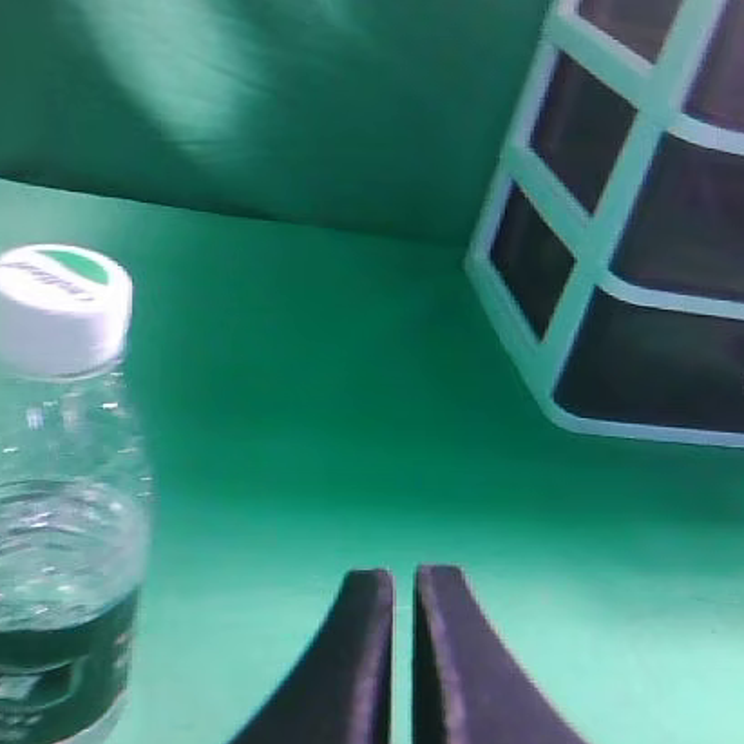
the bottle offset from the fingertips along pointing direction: 10.1 cm
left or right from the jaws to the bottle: left
